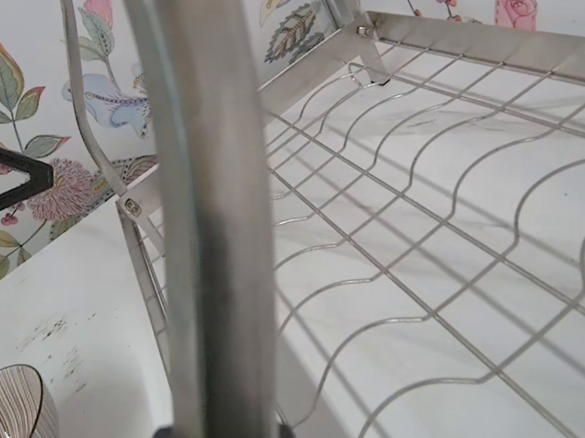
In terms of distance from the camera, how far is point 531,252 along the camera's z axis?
30.4cm

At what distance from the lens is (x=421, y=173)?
0.395 meters

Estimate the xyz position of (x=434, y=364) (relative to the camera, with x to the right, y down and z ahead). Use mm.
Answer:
(69, 67, 285)

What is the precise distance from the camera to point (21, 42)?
0.573 metres

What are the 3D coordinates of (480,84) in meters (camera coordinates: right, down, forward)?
(0.149, -0.106, 0.441)

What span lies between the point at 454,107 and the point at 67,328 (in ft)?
1.259

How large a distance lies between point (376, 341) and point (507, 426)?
0.249ft

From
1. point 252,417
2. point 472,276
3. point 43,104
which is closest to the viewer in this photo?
point 252,417

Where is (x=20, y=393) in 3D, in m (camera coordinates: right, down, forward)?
(-0.191, 0.113, 0.352)

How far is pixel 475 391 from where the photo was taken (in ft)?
0.873

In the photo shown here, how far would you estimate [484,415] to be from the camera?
0.258 meters

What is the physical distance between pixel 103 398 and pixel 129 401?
0.028m

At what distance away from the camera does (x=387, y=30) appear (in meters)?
0.662

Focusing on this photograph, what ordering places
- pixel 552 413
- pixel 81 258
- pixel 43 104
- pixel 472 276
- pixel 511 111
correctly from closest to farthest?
pixel 552 413 < pixel 472 276 < pixel 511 111 < pixel 81 258 < pixel 43 104

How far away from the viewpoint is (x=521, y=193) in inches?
13.31

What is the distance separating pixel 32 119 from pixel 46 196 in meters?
0.102

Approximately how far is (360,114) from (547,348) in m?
0.279

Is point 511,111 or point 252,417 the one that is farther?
point 511,111

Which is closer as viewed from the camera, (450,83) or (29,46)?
(450,83)

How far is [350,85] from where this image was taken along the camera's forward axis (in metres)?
0.546

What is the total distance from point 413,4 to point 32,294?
1.709ft

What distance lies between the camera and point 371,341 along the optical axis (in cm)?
30.8

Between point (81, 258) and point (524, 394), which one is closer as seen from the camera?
point (524, 394)
